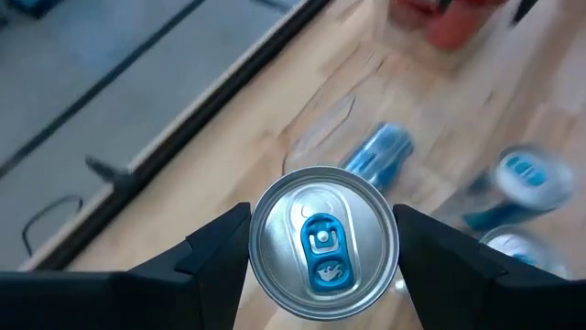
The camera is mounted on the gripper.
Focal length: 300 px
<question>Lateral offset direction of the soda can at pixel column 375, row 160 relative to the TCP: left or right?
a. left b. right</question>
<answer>b</answer>
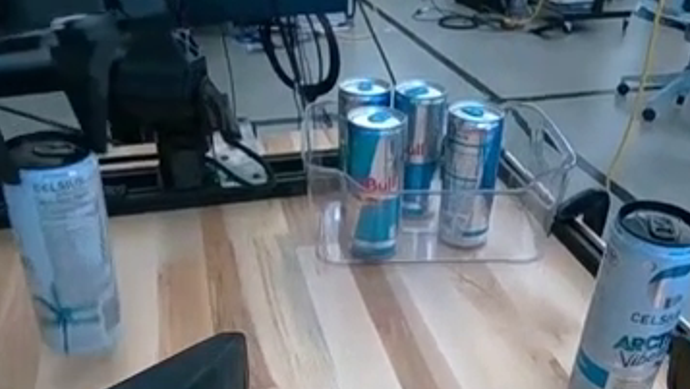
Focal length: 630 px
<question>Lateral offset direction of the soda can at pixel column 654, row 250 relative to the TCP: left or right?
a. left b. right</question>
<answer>b</answer>
